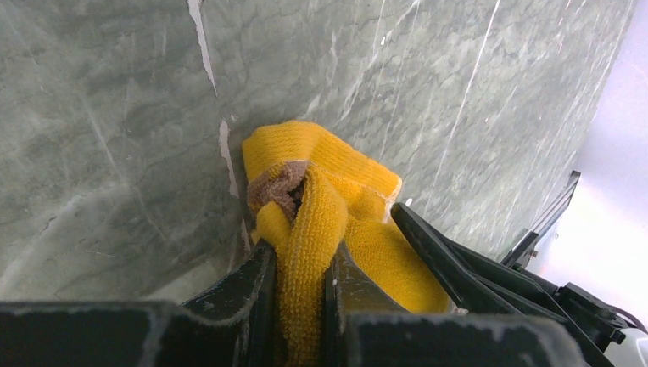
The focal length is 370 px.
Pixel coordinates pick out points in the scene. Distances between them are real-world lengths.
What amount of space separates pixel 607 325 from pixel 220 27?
1.615 feet

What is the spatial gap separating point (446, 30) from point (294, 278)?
0.163 meters

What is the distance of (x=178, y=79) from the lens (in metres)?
0.108

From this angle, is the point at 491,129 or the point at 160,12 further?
the point at 491,129

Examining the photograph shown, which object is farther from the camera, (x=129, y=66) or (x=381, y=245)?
(x=381, y=245)

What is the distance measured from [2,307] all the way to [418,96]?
0.636 feet

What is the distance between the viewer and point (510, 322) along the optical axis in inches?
1.30

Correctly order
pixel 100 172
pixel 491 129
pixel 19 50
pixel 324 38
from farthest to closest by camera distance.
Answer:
pixel 491 129
pixel 324 38
pixel 100 172
pixel 19 50

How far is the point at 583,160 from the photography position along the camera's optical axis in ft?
2.111

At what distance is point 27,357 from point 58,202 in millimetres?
82

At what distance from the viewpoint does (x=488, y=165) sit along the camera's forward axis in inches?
12.47

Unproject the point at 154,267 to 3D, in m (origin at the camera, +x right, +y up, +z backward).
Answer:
(-0.059, -0.029, -0.126)

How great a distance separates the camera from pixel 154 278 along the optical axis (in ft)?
0.419

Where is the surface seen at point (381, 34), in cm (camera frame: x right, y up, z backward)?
(2.5, 6.5, -16.1)

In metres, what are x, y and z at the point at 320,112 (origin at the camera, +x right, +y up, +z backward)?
(-0.002, 0.029, -0.154)

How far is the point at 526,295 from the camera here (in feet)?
0.556

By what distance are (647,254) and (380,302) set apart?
0.789m

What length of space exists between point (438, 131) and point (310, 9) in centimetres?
12.8

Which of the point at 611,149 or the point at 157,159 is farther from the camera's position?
the point at 611,149

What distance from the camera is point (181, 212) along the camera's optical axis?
0.126 metres

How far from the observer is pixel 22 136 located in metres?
0.087

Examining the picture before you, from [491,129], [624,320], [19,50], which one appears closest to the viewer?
[19,50]

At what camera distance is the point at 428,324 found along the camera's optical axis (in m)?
0.033
